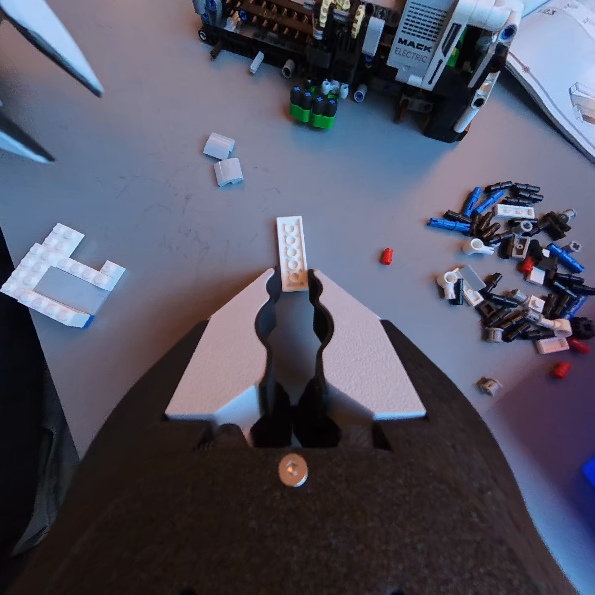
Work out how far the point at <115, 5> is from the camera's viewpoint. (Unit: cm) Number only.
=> 20.1
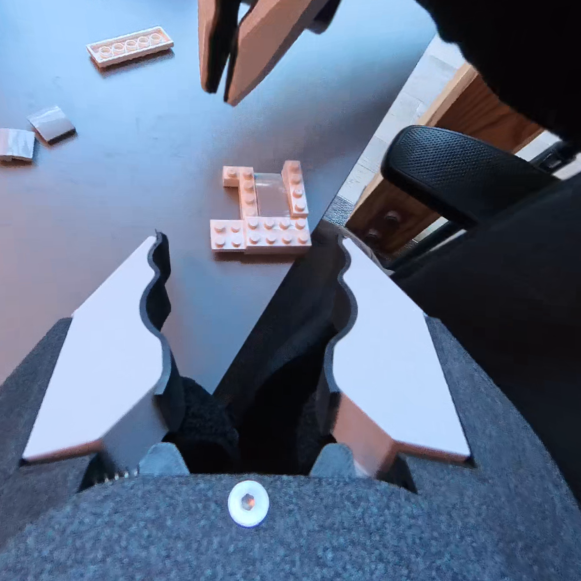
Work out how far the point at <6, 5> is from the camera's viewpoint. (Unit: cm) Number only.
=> 17.0
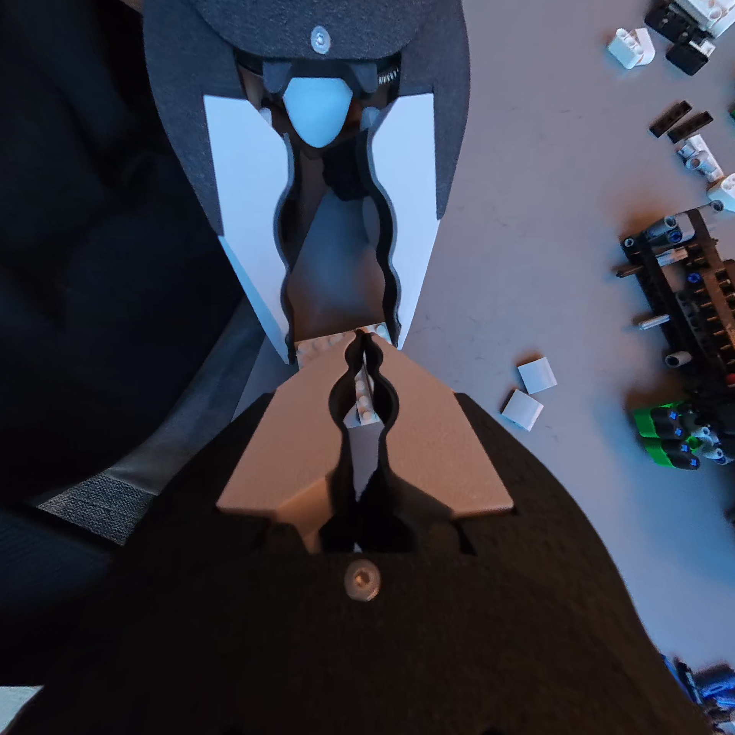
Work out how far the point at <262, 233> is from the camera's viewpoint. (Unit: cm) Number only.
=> 11.6
